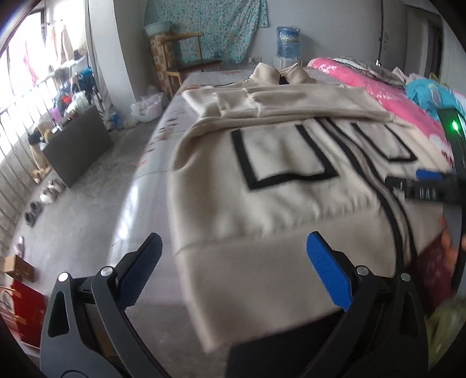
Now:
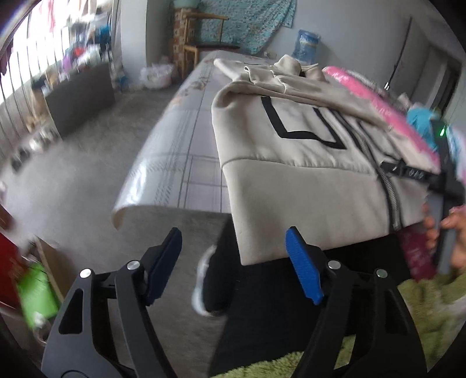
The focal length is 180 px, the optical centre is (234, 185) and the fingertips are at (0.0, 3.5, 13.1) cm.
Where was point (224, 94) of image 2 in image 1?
[183, 145]
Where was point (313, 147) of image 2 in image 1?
[290, 196]
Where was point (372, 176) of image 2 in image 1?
[373, 208]
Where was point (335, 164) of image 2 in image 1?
[319, 214]
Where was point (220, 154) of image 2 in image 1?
[173, 241]
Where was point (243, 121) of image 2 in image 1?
[204, 180]
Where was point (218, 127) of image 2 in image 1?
[172, 203]
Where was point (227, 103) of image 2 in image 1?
[188, 157]
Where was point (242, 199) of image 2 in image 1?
[195, 296]
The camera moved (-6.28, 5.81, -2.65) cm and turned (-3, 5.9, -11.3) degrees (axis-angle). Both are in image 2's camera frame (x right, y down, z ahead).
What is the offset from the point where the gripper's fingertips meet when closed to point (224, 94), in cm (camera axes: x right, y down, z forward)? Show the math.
In image 1: (183, 145)
Lens distortion: small
With the camera's turn undone = (183, 145) rotated by (3, -5.9, 11.3) degrees = (172, 122)
Shift in x = 172 - 224 = -52 px
Pixels from centre = 172 - 234 = -62 px
Depth = (focal length * move right - pixels from centre * move ahead) / shift = (180 * (-6.28) - (-62) * (-2.65)) / (-52) = (-1130.4 - 164.3) / (-52) = -1294.7 / (-52) = 24.9 cm
Right of the camera: about -1.6 cm
Down from the camera: about -13.9 cm
Offset = (right, down, depth) - fingertips = (-1.6, -13.9, 24.9) - (0.0, 3.5, 13.1) = (-1.6, -17.4, 11.8) cm
Between the fingers? no
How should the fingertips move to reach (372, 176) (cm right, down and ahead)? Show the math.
In image 1: (373, 208)
Lens distortion: too large to triangulate
Estimated depth: about 19.2 cm
Right of the camera: about 18.9 cm
Down from the camera: about -1.2 cm
Offset = (right, down, depth) - fingertips = (18.9, -1.2, 19.2) - (0.0, 3.5, 13.1) = (18.9, -4.7, 6.1) cm
Between the fingers? no
